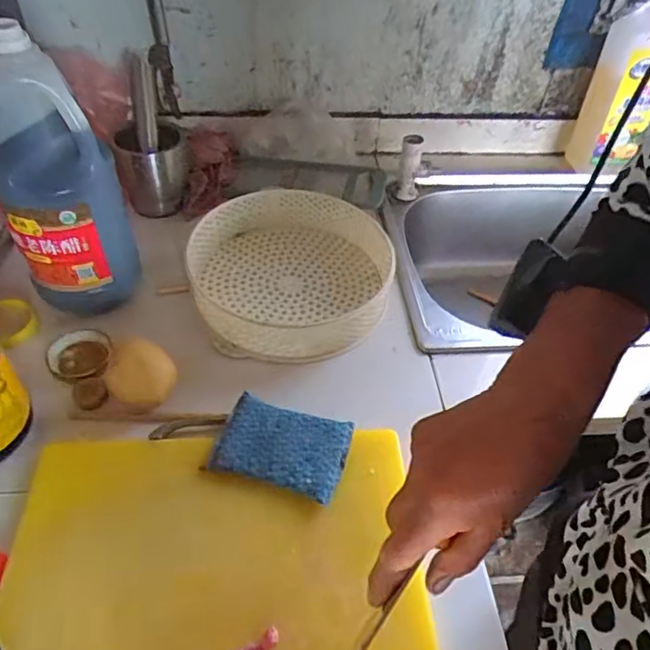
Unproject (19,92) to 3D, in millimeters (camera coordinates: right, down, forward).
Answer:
(-275, -208, 487)

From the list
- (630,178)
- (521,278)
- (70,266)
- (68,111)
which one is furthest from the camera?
(70,266)

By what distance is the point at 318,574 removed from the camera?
1.382 ft

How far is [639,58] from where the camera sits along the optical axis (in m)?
0.769

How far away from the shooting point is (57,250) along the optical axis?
558 mm

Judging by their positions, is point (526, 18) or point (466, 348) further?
point (526, 18)

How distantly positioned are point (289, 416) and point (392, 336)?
168mm

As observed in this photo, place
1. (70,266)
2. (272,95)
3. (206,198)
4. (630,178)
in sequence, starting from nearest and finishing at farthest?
(630,178)
(70,266)
(206,198)
(272,95)

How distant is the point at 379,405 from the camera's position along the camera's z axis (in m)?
0.621

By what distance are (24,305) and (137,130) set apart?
290 mm

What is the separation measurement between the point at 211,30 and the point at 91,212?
42.0 cm

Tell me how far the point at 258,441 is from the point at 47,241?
0.297 m

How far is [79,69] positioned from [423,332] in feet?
1.827

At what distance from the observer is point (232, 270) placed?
692 millimetres

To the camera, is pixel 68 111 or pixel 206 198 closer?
pixel 68 111

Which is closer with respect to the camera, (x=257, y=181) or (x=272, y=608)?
(x=272, y=608)

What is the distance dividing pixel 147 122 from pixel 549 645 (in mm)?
749

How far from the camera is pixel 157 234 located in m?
0.783

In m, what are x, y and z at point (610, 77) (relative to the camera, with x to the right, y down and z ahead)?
(0.433, -0.375, 0.822)

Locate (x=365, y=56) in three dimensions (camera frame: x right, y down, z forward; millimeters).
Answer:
(65, -429, 866)

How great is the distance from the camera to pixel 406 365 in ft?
2.038

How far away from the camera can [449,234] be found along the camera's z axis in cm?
94.1

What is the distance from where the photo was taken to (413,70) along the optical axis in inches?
33.77
